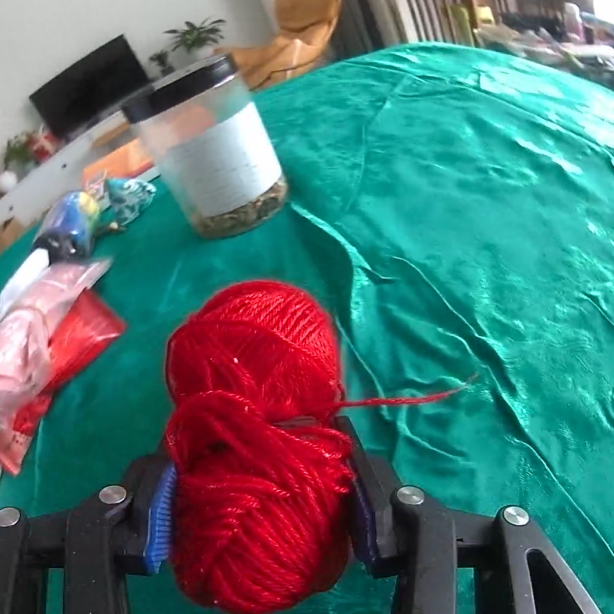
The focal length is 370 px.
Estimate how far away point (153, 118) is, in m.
0.192
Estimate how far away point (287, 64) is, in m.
1.447
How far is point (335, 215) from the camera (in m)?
0.225
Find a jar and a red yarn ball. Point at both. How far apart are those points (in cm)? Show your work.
Jar: at (219, 144), depth ≈ 20.6 cm
Red yarn ball: at (254, 442), depth ≈ 9.1 cm
Gap in the image plane ≈ 14.6 cm
Depth gap = 20.6 - 9.1 = 11.5 cm
Total distance = √(gap in the image plane² + depth gap²) = √(14.6² + 11.5²) = 18.6 cm
